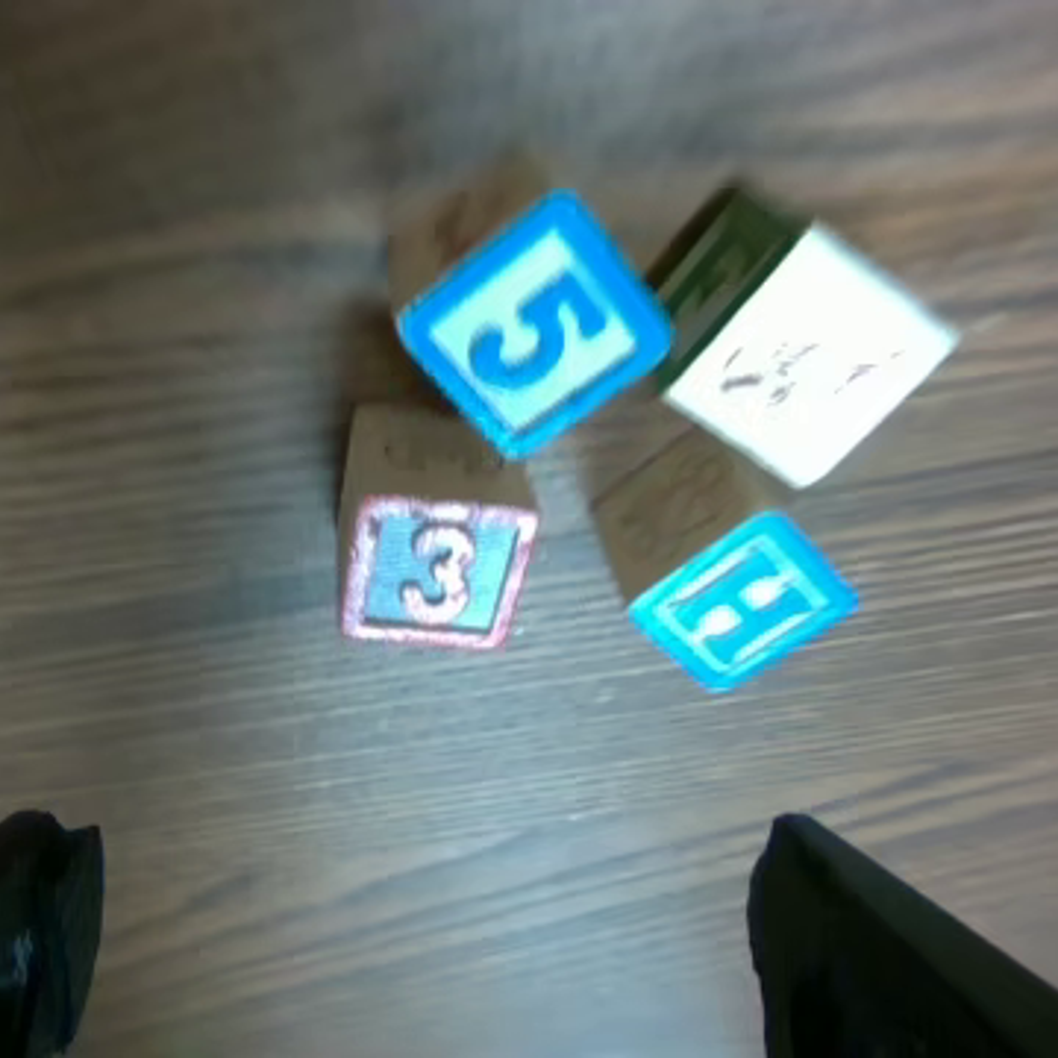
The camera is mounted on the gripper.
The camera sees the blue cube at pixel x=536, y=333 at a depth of 135 mm.
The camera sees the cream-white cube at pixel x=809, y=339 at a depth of 137 mm.
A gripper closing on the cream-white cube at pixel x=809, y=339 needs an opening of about 31 mm.
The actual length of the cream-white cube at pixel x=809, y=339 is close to 45 mm.
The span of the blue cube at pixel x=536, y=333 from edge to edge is 31 mm.
